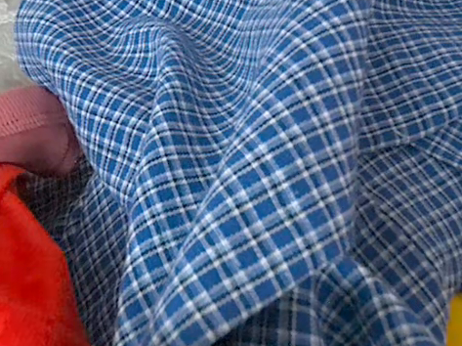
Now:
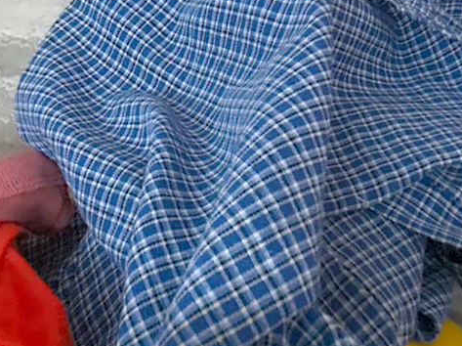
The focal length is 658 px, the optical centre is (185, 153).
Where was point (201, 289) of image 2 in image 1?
[213, 237]
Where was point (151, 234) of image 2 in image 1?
[159, 173]
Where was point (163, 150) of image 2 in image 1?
[174, 78]
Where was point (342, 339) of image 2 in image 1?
[380, 296]
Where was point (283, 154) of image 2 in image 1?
[312, 79]
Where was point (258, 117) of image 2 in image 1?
[282, 37]
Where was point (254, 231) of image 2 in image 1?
[276, 169]
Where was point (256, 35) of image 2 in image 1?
out of view
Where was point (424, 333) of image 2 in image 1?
out of view
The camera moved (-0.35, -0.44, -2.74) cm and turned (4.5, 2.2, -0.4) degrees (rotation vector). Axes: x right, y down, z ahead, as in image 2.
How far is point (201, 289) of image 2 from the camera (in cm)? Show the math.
Same point in image 1: (213, 237)
Lens distortion: small, but non-square pixels can throw off triangulation
Estimated depth: about 16.6 cm
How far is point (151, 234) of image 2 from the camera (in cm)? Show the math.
Same point in image 1: (159, 173)
Lens distortion: small, but non-square pixels can throw off triangulation
Estimated depth: about 20.1 cm
